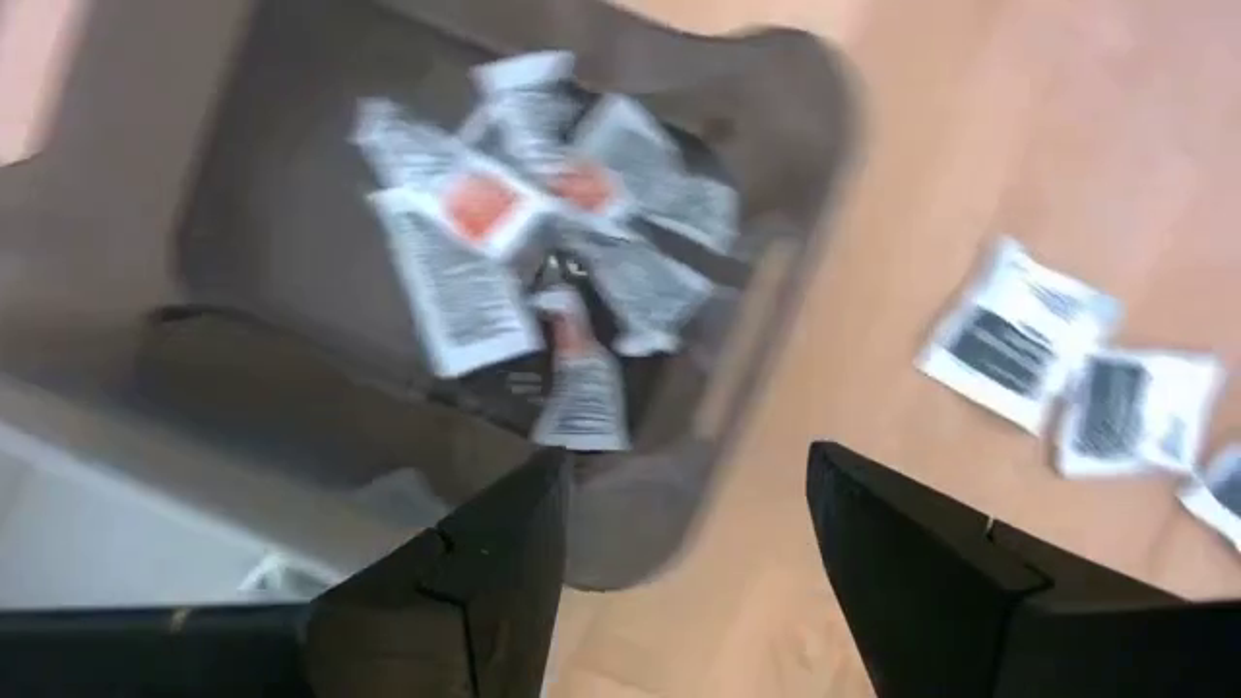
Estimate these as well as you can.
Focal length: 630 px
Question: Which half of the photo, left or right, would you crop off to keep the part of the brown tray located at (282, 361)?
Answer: Right.

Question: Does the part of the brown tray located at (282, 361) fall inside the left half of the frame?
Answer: Yes.

